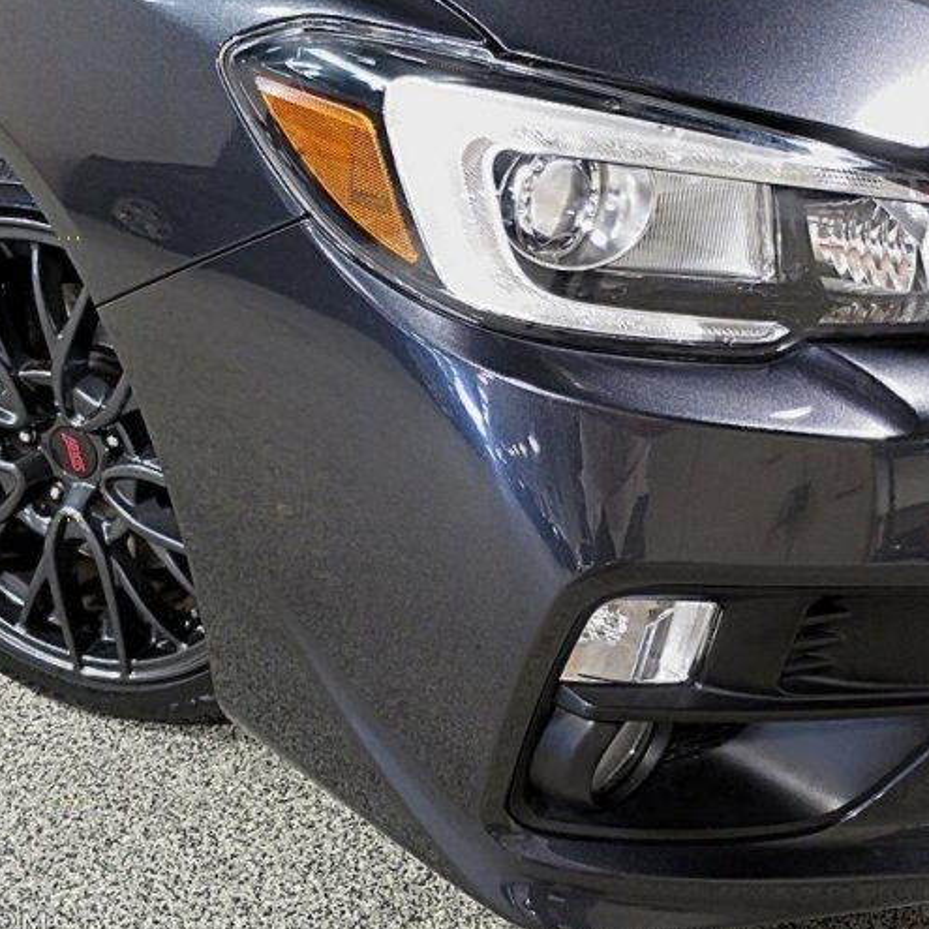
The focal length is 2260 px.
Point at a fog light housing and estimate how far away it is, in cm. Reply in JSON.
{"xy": [642, 640], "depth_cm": 173.6}
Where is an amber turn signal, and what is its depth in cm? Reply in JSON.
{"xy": [342, 160], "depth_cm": 170.1}
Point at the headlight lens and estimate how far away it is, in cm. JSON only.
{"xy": [618, 203], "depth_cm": 167.2}
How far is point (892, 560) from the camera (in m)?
1.68
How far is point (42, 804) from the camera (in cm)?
217.8
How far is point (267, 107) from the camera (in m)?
1.73
